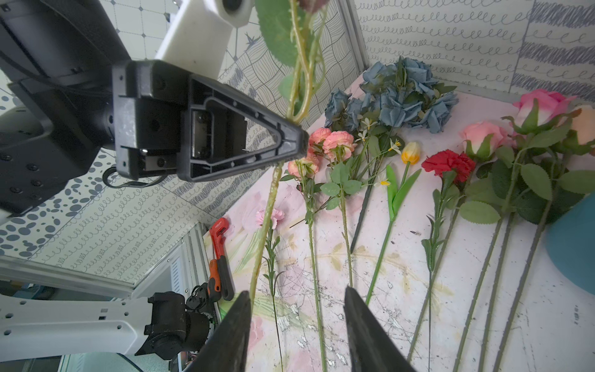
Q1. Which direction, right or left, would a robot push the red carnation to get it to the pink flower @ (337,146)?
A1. left

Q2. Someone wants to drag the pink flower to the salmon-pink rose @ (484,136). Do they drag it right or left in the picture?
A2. right

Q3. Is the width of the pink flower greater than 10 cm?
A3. No.

